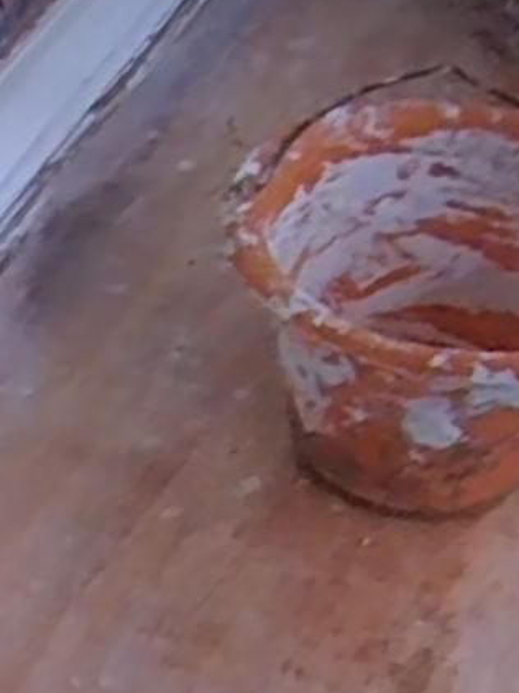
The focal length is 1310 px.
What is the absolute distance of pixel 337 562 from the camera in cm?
76.8

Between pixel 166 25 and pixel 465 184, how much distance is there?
1.235 feet

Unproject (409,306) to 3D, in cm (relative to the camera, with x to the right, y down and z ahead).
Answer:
(9.9, -2.5, 89.8)

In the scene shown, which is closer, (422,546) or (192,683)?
(192,683)

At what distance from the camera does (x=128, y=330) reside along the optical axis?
91.5cm

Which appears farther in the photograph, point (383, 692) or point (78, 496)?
point (78, 496)

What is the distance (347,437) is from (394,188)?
7.26 inches

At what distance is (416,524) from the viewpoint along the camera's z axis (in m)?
0.795

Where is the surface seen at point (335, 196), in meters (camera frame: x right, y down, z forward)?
(0.046, -0.091, 0.843)

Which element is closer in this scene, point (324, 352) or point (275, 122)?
point (324, 352)

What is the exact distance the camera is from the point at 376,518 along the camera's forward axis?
0.794 metres

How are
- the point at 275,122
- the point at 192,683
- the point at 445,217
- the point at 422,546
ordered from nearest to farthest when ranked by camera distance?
1. the point at 192,683
2. the point at 422,546
3. the point at 445,217
4. the point at 275,122

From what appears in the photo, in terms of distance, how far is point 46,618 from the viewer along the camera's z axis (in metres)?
0.722

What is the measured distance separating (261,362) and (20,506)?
0.665 ft

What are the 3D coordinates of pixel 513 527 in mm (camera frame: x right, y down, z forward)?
(152, 110, 799)

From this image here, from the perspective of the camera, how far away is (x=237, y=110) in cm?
116.8

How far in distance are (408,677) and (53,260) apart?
0.423 meters

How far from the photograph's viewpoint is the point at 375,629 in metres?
0.728

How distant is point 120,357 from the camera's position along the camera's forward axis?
89.5cm

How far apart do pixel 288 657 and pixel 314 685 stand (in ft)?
0.069

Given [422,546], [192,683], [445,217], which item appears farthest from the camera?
[445,217]

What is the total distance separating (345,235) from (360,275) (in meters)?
0.034

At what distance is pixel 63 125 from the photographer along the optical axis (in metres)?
1.019
